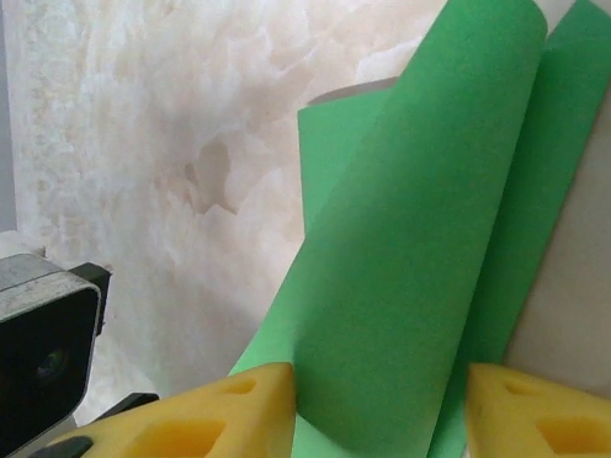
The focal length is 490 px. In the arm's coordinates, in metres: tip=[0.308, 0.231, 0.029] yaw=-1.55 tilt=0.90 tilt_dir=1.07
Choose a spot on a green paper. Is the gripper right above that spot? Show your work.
Green paper: pixel (368, 310)
Spot straight below the gripper: (381, 387)
Gap right in the image: about 0.004 m
Gap up in the image: about 0.017 m
Image right, in the arm's axes = (cos(yaw), sin(yaw)) = (cos(-1.55), sin(-1.55)) = (0.021, -1.000)
Image up, in the arm's axes = (-sin(yaw), cos(yaw)) = (1.000, 0.021)
Move = gap right * image right + gap up * image up = 0.004 * (0.021, -1.000) + 0.017 * (1.000, 0.021) = (0.017, -0.004) m
Target = tip + move = (0.308, 0.231) + (0.017, -0.004) = (0.325, 0.227) m
Distance to move = sqrt(0.017^2 + (-0.004)^2) = 0.017 m
Lined up (within 0.02 m)? 0.017 < 0.02, so yes
